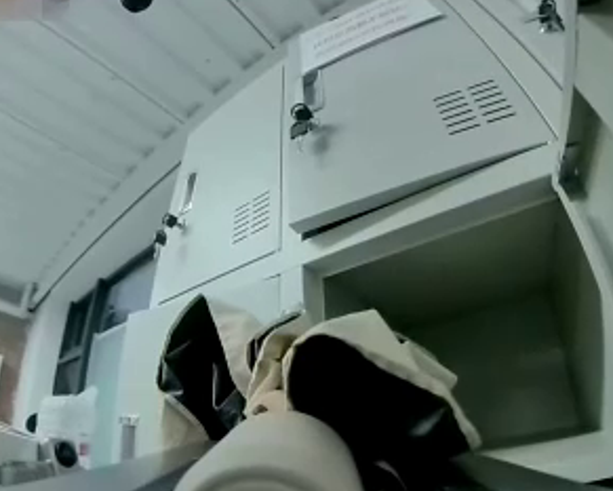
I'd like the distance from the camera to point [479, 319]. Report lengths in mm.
523 millimetres
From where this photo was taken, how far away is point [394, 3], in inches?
17.3 inches
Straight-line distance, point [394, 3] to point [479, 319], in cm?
55.1 centimetres
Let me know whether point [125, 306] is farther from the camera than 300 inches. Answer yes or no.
no
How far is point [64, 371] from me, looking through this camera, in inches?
111.6 inches
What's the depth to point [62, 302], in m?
3.309 metres
